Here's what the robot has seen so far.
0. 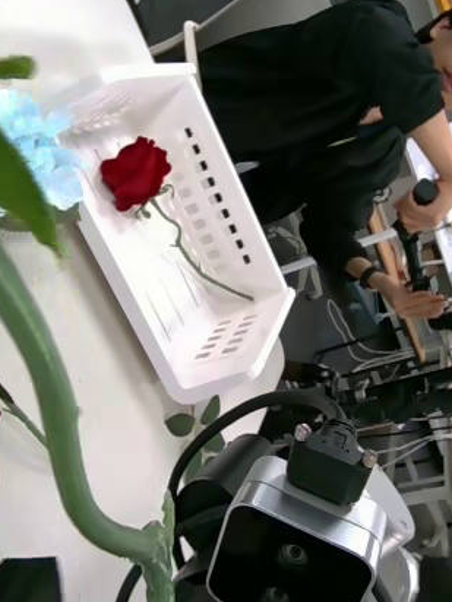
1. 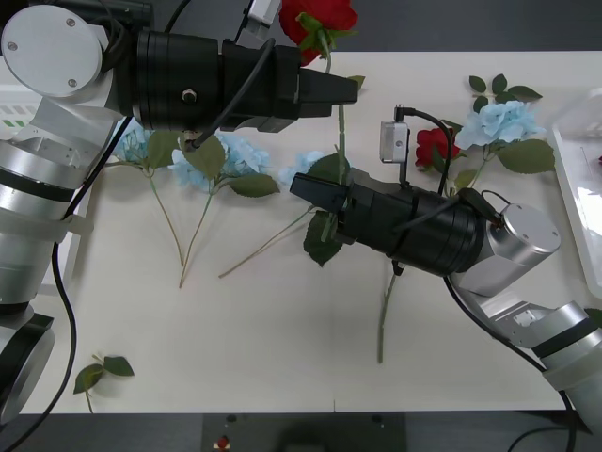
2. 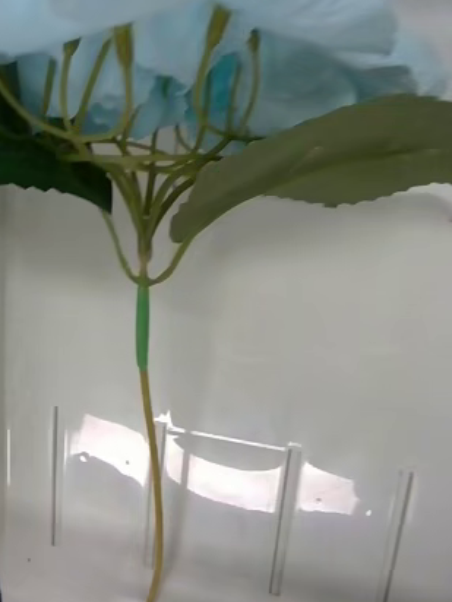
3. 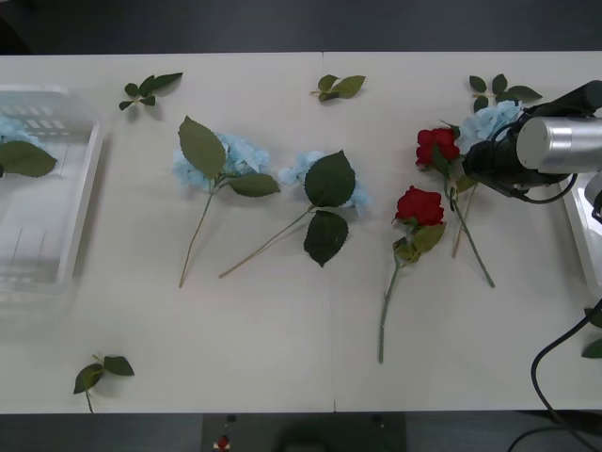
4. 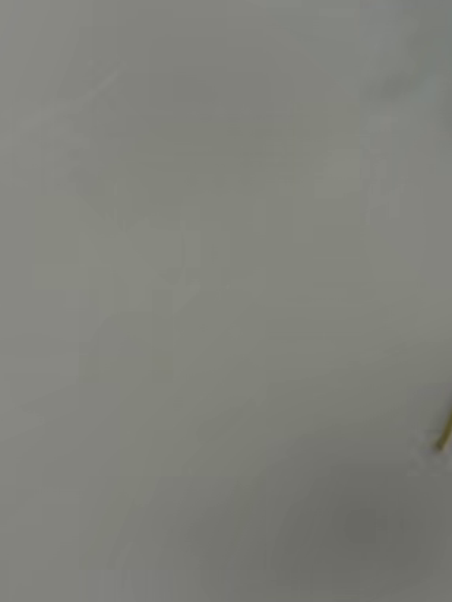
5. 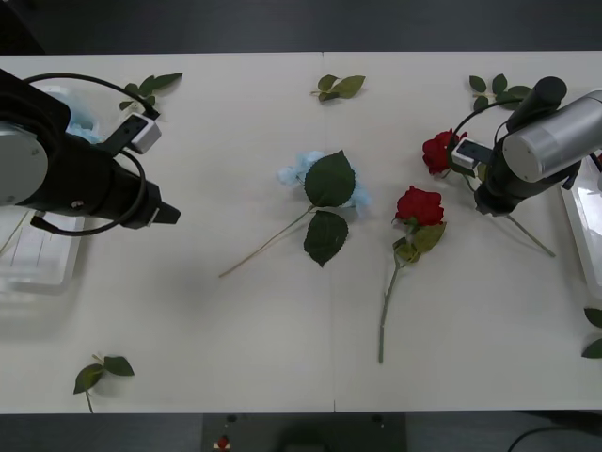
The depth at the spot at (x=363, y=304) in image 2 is 22.8 cm.
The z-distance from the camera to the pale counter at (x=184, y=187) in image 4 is 24.1 cm.
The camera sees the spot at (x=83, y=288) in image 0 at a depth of 61.2 cm.
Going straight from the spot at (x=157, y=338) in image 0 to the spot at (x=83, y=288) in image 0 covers 9.5 cm.
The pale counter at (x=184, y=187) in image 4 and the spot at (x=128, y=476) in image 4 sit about 12.7 cm from each other.
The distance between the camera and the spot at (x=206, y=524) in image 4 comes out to 25.6 cm.
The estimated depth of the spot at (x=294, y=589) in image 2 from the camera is 26.3 cm.
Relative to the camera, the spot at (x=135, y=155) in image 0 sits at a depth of 67.7 cm.
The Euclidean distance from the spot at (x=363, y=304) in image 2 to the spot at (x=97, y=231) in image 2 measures 11.5 cm.
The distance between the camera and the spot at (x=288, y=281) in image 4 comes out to 24.9 cm.
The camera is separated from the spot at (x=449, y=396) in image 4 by 26.1 cm.
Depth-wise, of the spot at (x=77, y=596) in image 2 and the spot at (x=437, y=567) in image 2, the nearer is the spot at (x=437, y=567) in image 2.
